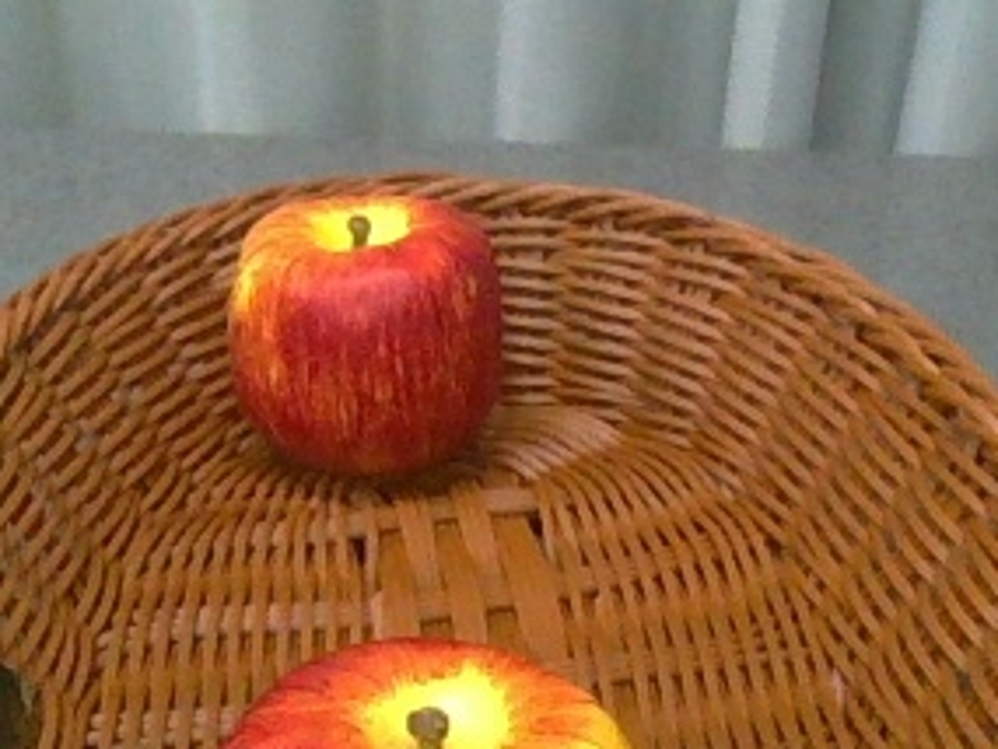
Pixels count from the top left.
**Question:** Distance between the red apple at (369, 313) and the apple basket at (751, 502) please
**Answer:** 11.3 cm

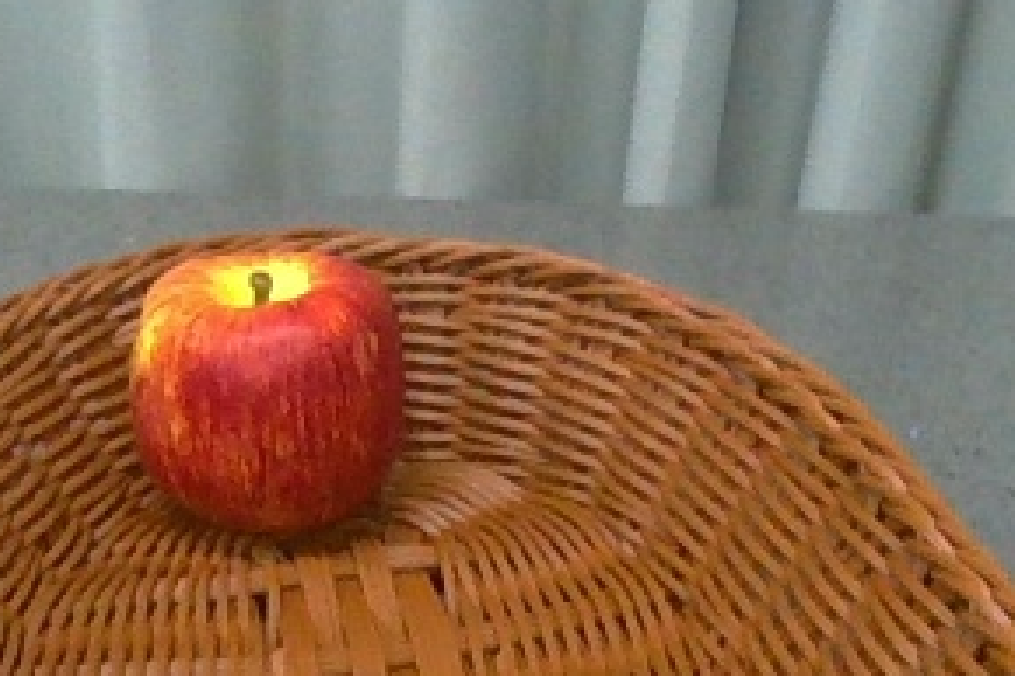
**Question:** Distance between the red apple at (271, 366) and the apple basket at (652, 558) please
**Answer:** 11.2 cm

